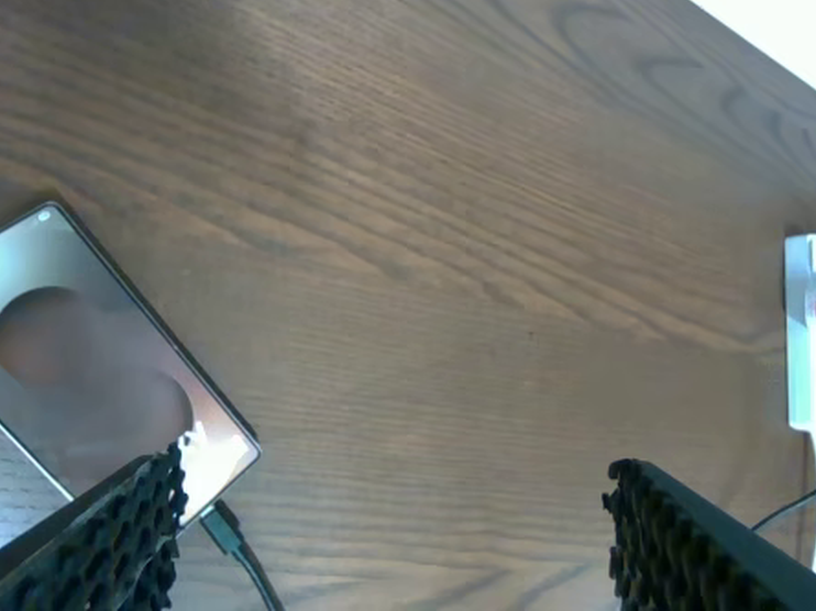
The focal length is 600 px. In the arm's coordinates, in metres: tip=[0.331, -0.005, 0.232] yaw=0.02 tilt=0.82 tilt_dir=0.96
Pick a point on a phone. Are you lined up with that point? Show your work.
Phone: at (26, 311)
Where the gripper would land if it went straight down: (150, 417)
Gap right in the picture: about -0.057 m
Gap up in the picture: about 0.047 m
Picture right, in the arm's axes = (cos(yaw), sin(yaw)) = (cos(0.02), sin(0.02)) = (1.000, 0.020)
Picture up, in the arm's axes = (-sin(yaw), cos(yaw)) = (-0.020, 1.000)
Move = gap right * picture right + gap up * picture up = -0.057 * (1.000, 0.020) + 0.047 * (-0.020, 1.000) = (-0.058, 0.046) m
Target = tip + move = (0.331, -0.005) + (-0.058, 0.046) = (0.273, 0.041) m
Length of the move = sqrt((-0.058)^2 + 0.046^2) = 0.074 m
Lined up (within 0.02 m)? 0.074 >= 0.02, so no
